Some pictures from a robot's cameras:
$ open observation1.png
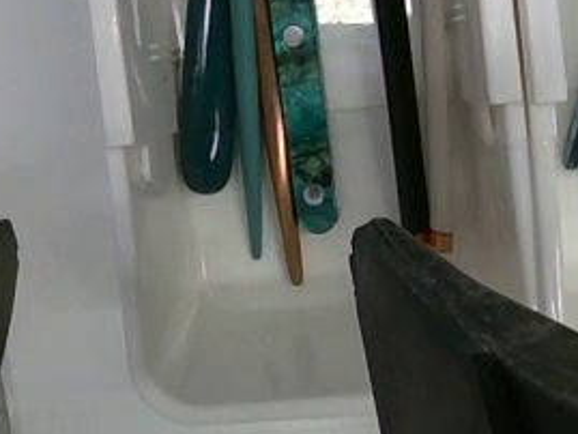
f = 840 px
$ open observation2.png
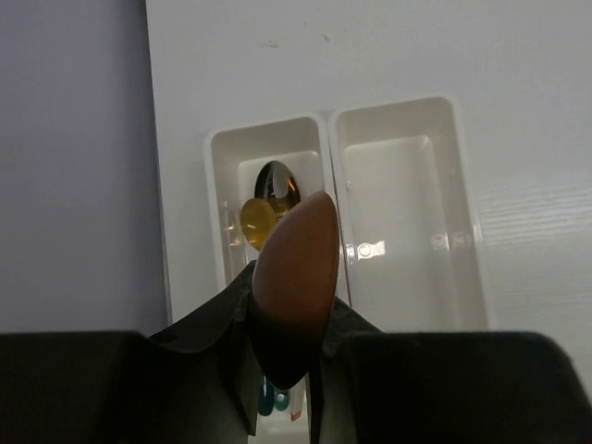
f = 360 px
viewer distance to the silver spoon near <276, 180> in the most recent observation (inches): 12
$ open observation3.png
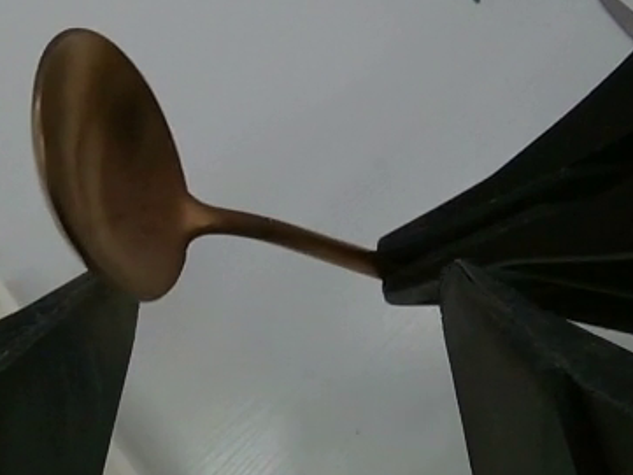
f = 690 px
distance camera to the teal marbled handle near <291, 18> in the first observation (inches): 9
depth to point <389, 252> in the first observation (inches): 5
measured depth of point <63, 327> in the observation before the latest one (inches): 10
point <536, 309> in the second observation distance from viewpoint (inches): 12
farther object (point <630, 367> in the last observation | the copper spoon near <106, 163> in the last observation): copper spoon near <106, 163> in the last observation
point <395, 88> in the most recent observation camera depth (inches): 19
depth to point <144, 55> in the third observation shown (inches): 20
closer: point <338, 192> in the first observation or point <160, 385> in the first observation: point <160, 385> in the first observation
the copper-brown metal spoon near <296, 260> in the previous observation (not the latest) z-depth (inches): 4
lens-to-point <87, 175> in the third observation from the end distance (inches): 10
